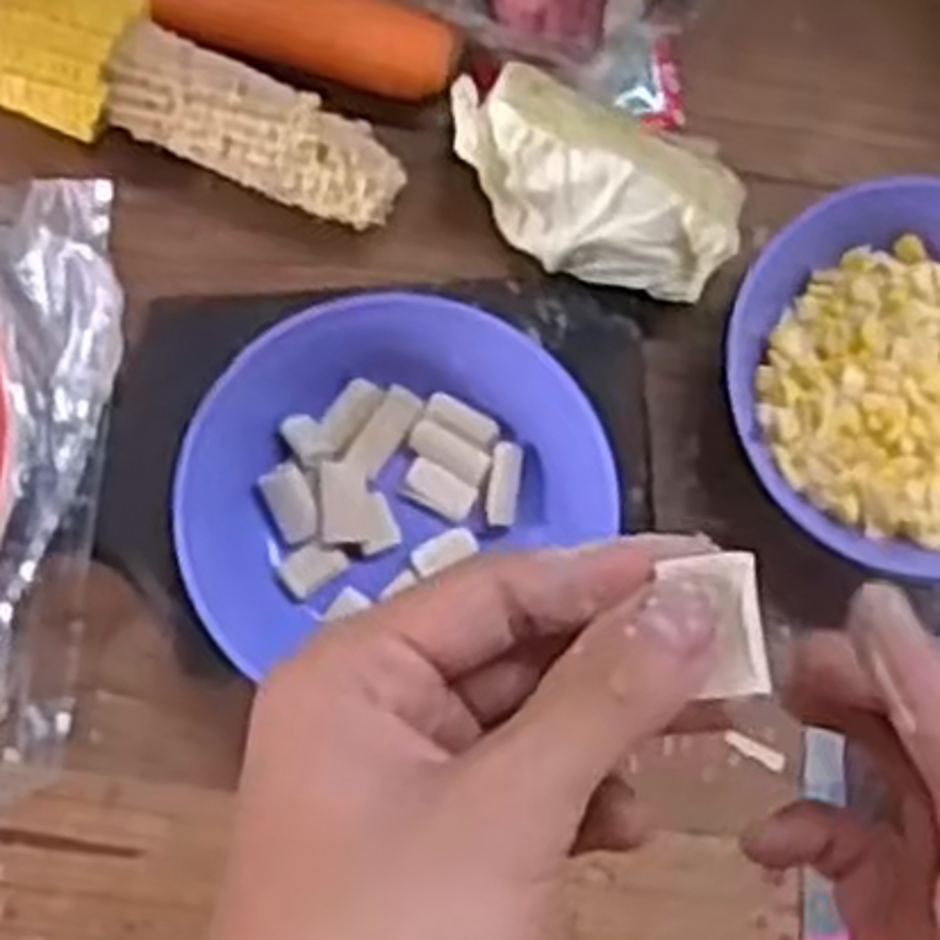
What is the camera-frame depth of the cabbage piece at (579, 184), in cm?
61.2
